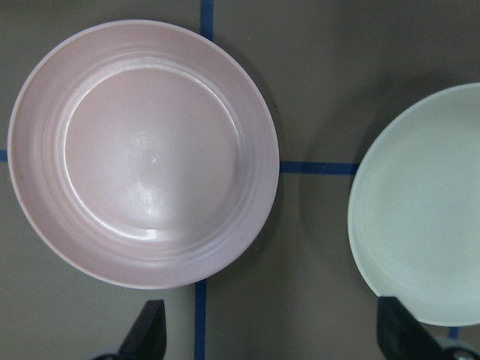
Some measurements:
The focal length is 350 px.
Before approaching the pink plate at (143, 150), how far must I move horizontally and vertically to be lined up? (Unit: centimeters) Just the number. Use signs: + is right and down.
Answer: [-9.2, -6.9]
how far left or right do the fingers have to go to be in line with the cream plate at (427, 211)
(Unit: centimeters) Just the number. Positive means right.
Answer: +14.7
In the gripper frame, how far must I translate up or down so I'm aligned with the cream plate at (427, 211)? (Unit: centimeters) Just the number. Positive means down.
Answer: -1.7
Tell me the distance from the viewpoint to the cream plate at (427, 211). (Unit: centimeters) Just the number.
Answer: 29.7
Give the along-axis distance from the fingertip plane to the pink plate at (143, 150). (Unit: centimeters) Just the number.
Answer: 12.7
